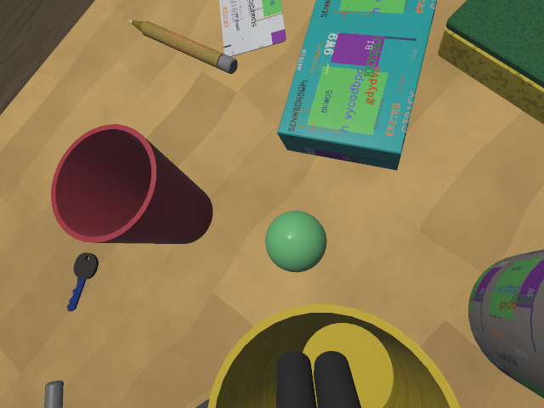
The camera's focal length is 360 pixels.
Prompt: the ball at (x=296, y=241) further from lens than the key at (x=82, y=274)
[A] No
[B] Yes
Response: A

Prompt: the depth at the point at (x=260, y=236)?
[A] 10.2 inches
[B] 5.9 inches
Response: A

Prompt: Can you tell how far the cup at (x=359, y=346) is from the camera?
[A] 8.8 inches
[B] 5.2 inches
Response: A

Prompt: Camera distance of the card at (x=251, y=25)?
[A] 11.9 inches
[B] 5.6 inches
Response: A

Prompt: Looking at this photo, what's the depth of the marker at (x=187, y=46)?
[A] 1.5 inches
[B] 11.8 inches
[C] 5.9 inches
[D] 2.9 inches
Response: B

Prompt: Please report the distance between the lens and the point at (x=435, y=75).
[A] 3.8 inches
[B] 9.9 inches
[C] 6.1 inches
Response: B

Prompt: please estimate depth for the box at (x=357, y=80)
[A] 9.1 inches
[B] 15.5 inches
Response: A

